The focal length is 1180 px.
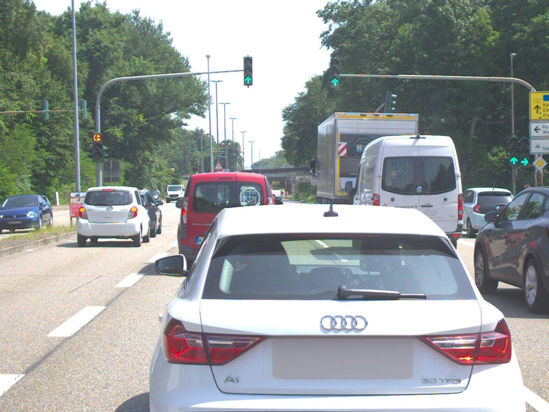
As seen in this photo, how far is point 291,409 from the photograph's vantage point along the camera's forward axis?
4850mm

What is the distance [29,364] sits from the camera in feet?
32.9

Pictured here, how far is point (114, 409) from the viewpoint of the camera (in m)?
8.13

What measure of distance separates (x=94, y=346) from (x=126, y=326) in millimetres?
1614

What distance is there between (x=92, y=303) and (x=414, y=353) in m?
10.7

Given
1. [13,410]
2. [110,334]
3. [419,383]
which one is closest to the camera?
[419,383]

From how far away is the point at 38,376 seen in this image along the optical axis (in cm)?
941

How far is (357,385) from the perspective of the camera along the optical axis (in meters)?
5.00

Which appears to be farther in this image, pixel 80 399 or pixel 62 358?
pixel 62 358

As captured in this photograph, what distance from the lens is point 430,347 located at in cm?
488

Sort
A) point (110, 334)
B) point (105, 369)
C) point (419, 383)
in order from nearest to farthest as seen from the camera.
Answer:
point (419, 383) → point (105, 369) → point (110, 334)

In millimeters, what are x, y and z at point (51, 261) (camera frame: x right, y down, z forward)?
(-4501, 1101, 23717)

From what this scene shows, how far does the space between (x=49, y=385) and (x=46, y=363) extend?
1.01 m

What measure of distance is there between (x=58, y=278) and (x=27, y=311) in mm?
5156

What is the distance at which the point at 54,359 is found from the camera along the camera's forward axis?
10.3 metres

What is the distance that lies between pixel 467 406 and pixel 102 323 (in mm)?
8611

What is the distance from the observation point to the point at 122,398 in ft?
27.8

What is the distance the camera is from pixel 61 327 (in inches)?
496

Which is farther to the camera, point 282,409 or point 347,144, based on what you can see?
point 347,144

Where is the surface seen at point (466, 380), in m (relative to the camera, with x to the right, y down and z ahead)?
(0.81, 0.73, 4.93)

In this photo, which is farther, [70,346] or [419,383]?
[70,346]

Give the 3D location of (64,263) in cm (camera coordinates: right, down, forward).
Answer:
(-407, 111, 2282)

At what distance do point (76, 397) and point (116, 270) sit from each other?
12.7m
